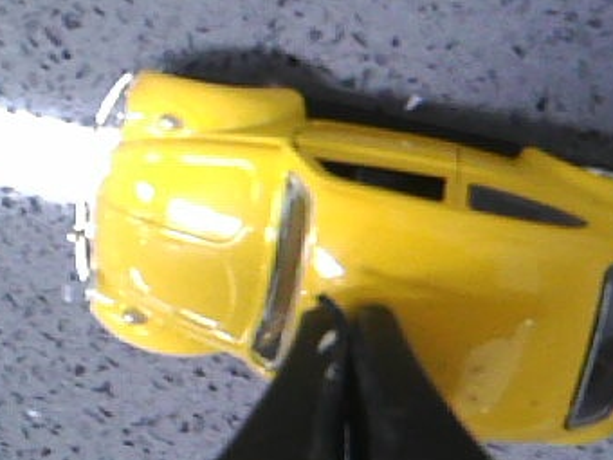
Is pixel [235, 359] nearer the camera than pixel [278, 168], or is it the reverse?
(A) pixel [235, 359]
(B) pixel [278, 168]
(B)

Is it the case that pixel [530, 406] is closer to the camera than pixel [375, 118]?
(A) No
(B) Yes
(B)

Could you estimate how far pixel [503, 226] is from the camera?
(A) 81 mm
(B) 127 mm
(B)

